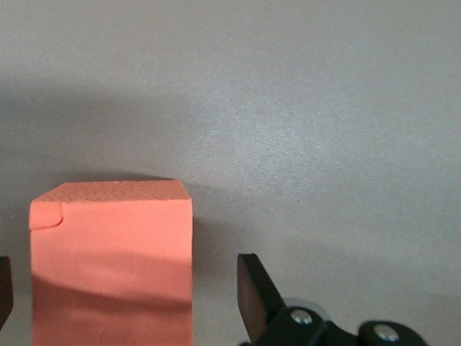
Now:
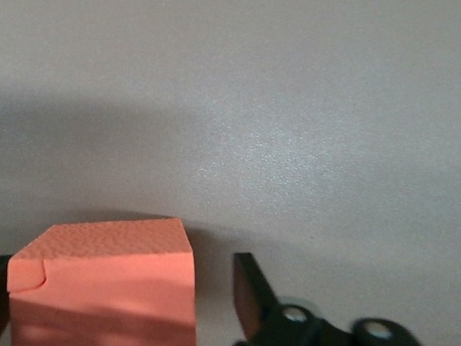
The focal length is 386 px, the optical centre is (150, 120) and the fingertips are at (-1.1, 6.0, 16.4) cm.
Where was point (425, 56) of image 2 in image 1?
[410, 40]
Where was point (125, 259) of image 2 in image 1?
[132, 203]
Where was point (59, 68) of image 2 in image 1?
[67, 53]
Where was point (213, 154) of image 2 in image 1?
[212, 123]
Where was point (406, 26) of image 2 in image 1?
[394, 11]
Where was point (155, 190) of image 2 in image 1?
[157, 160]
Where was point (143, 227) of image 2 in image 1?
[147, 184]
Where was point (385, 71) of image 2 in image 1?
[372, 52]
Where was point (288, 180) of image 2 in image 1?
[279, 149]
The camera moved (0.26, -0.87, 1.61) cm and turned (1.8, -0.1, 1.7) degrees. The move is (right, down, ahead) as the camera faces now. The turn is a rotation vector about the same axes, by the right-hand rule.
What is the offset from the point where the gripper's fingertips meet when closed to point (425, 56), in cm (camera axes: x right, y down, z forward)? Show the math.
In image 1: (410, 40)
Lens distortion: small
Without the rotation = (410, 40) rotated by (-1.8, 0.1, -1.7) degrees = (407, 45)
Disparity in x = 407 - 425 = -18 px
Pixels from centre = 407 - 150 = 257 px
Depth = (focal length · move right - pixels from centre · move ahead) / disparity = (386 · 0.26 - 257 · 1.61) / (-18) = (100.36 - 413.77) / (-18) = -313.41 / (-18) = 17.4 cm
Right of the camera ≈ 12.6 cm
Down from the camera ≈ -2.9 cm
From the fingertips = (right, down, depth) - fingertips = (12.6, -2.9, 17.4) - (-1.1, 6.0, 16.4) = (13.7, -8.9, 1.0) cm
Between the fingers? no
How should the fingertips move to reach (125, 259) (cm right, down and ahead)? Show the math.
In image 1: (132, 203)
Lens distortion: small
Without the rotation = (132, 203) rotated by (-1.8, 0.1, -1.7) degrees = (135, 216)
Disparity in y = 216 - 259 = -43 px
Pixels from centre = 216 - 120 = 96 px
Depth = (focal length · move down - pixels from centre · move ahead) / disparity = (386 · (-0.87) - 96 · 1.61) / (-43) = (-335.82 - 154.56) / (-43) = -490.38 / (-43) = 11.4 cm
Right of the camera = (x - centre x) · depth / focal length = (125 - 150) · 11.4 / 386 = -0.7 cm
Down from the camera = (y - centre y) · depth / focal length = (259 - 120) · 11.4 / 386 = 4.1 cm
From the fingertips = (right, down, depth) - fingertips = (-0.7, 4.1, 11.4) - (-1.1, 6.0, 16.4) = (0.4, -1.9, -5.0) cm
Between the fingers? no
